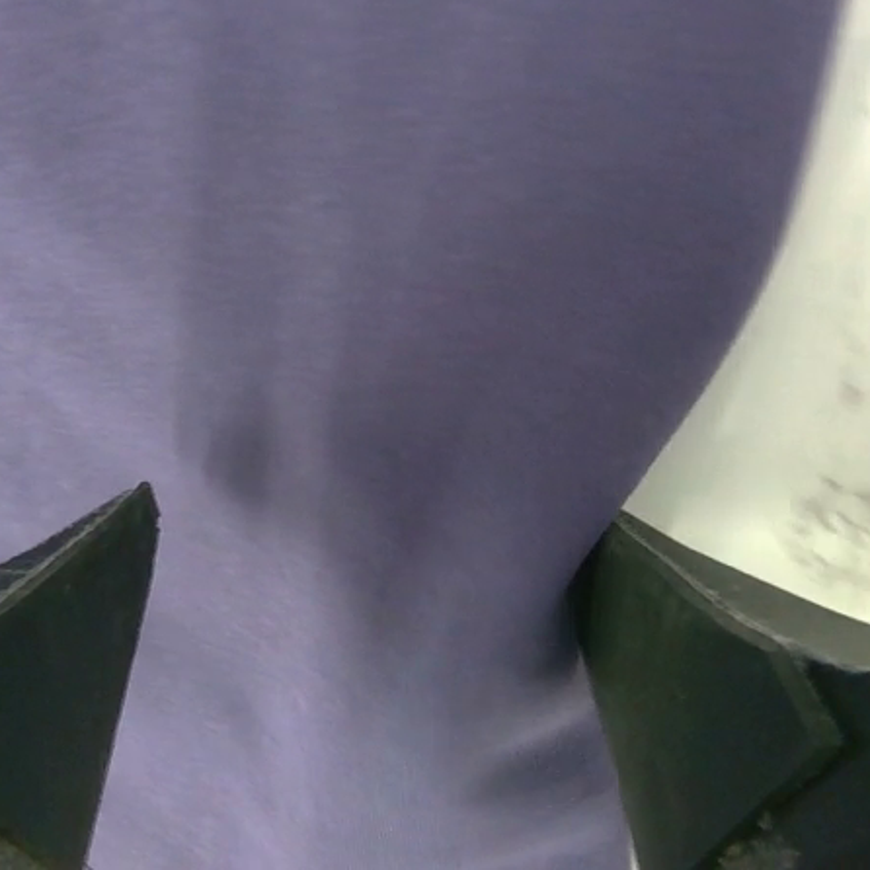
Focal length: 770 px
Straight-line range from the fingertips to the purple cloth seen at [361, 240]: five centimetres.
